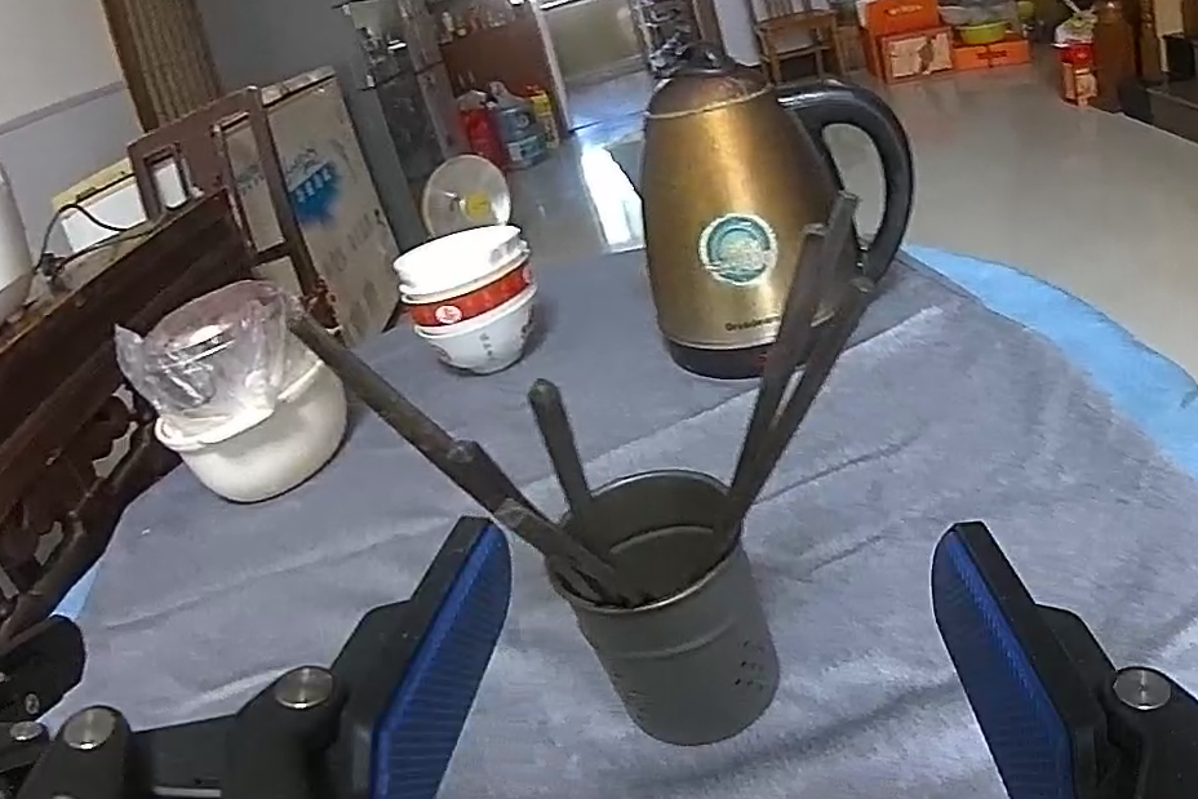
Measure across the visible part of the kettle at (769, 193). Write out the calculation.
Actual size ~ 21.6 cm
Edge pixels: (726, 376), (796, 85)
Size in pixels = sqrt((796 - 726)**2 + (376 - 85)**2) = 299 px
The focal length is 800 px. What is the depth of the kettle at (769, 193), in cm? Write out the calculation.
Distance from the camera = focal length * actual size / size in pixels = 800 * 21.6 / 299 = 57.8 cm
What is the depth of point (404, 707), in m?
0.077
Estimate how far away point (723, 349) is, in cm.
57.2
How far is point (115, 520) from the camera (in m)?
0.599
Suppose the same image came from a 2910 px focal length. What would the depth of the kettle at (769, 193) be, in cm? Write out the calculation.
Distance from the camera = focal length * actual size / size in pixels = 2910 * 21.6 / 299 = 210.2 cm
